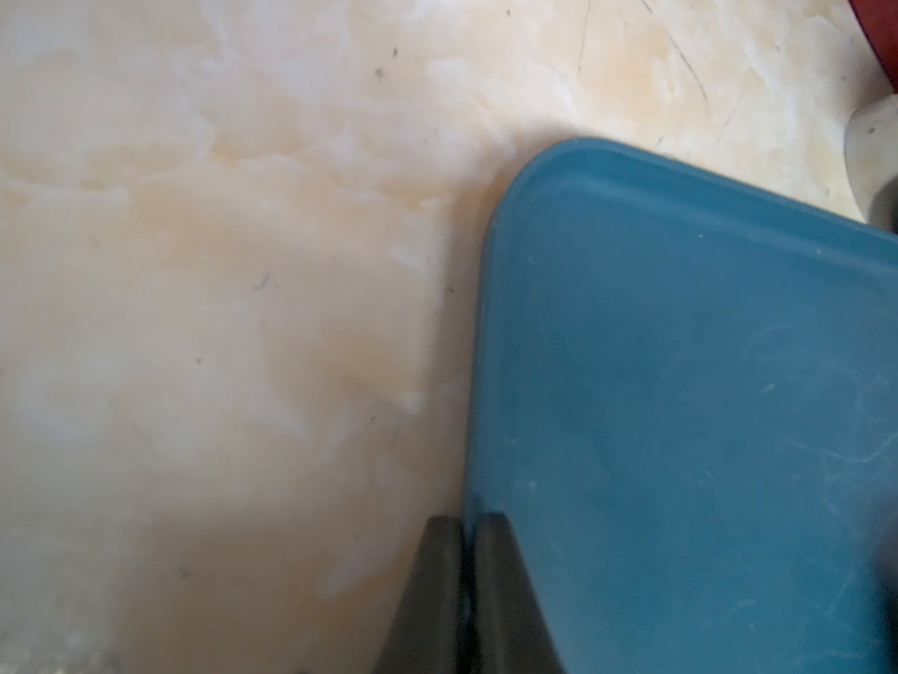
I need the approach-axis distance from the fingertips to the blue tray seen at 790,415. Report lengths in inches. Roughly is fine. 2 inches
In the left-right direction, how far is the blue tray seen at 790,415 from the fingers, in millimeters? 100 millimeters right
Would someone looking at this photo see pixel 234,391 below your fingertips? no
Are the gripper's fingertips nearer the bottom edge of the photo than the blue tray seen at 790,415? yes
